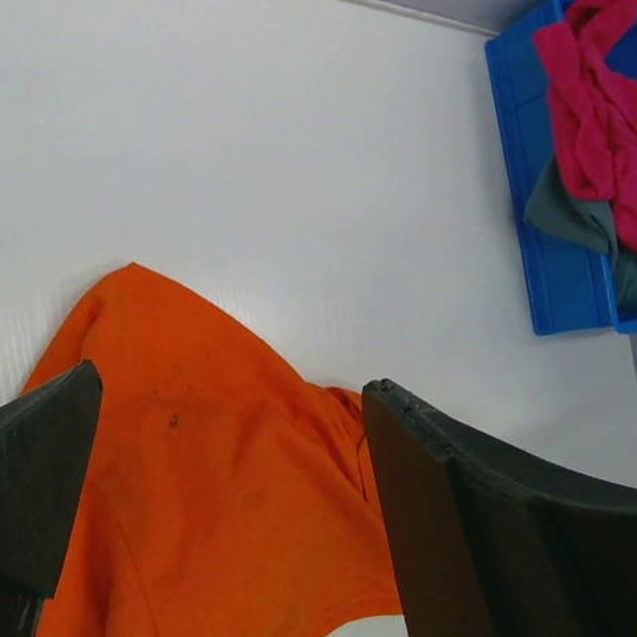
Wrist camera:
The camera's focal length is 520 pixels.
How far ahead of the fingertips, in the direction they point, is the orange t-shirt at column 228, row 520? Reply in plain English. Looks like 4.3 centimeters.
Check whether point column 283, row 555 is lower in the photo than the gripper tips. Yes.
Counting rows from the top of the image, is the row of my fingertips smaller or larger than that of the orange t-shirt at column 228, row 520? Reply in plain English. The row number is smaller for the fingertips.
